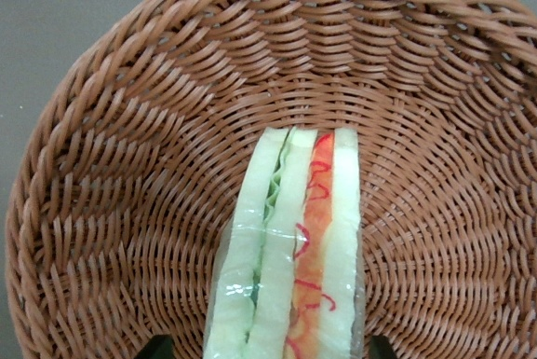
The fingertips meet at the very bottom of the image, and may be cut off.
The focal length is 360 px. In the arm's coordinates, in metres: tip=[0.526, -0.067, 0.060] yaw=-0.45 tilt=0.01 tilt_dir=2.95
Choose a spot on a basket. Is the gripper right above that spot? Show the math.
Basket: at (113, 186)
Going straight down, the gripper lands at: (273, 344)
Gap right in the image: about -0.085 m
Gap up in the image: about 0.070 m
Image right, in the arm's axes = (cos(yaw), sin(yaw)) = (cos(-0.45), sin(-0.45)) = (0.900, -0.435)
Image up, in the arm's axes = (-sin(yaw), cos(yaw)) = (0.435, 0.900)
Move = gap right * image right + gap up * image up = -0.085 * (0.900, -0.435) + 0.070 * (0.435, 0.900) = (-0.046, 0.100) m
New position = tip + move = (0.526, -0.067) + (-0.046, 0.100) = (0.480, 0.033) m
Length of the move = sqrt((-0.046)^2 + 0.100^2) = 0.110 m
Lined up (within 0.02 m)? 0.110 >= 0.02, so no
